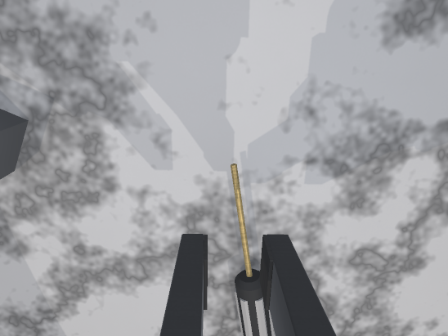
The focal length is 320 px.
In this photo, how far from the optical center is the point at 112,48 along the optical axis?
146mm

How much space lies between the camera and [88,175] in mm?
168

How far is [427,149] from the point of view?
168mm

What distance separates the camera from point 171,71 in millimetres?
151

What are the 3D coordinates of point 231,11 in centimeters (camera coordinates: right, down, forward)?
(0.3, -7.1, 14.2)

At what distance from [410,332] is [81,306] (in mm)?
211

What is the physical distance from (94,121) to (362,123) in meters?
0.14

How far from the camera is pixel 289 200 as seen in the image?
0.578 ft

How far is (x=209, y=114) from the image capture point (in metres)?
0.16

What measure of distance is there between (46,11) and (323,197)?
164 millimetres

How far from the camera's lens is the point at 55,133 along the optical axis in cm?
16.0

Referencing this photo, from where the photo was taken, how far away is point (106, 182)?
170mm

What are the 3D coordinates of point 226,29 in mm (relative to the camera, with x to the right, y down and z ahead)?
(1, -64, 145)

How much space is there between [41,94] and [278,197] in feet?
0.44

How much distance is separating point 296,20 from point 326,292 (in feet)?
0.51

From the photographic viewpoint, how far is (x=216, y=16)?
0.468ft

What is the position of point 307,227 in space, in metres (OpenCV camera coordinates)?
(0.047, 0.034, 0.183)

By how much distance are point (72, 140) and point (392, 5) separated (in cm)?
16.6
